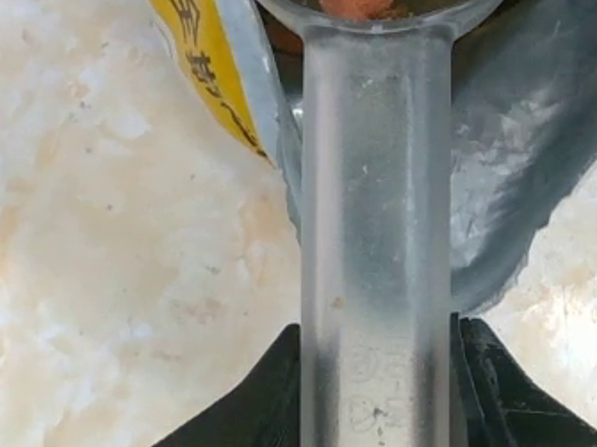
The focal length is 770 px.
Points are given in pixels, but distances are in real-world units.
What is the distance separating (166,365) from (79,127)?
106 mm

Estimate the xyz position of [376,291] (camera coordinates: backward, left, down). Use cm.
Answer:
(-12.1, -1.3, 1.1)

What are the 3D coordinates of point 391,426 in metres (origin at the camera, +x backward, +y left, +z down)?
(-0.118, -0.015, 0.032)

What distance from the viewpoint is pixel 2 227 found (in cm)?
32.4

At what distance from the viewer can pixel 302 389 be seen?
124 mm

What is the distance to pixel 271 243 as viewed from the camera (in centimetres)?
32.6

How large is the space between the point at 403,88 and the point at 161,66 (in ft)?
0.77

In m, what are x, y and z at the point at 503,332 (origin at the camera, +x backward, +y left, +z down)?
(-0.321, -0.088, 0.046)

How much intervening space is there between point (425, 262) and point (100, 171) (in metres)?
0.23

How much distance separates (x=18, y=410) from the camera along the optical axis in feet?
1.01

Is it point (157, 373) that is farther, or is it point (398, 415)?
point (157, 373)

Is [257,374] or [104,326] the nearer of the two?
[257,374]

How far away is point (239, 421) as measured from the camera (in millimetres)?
99

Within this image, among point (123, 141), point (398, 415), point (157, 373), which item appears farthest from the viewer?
point (123, 141)

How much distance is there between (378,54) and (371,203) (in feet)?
0.08

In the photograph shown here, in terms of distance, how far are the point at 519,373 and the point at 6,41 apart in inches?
11.40

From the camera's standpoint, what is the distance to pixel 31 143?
13.05 inches

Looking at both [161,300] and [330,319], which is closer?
[330,319]

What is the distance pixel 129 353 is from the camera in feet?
1.03

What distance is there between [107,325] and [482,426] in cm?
23.7

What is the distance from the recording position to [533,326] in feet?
1.06

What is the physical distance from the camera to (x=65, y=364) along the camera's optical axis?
0.31m

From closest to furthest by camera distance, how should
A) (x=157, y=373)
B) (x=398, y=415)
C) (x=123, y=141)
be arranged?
(x=398, y=415) → (x=157, y=373) → (x=123, y=141)
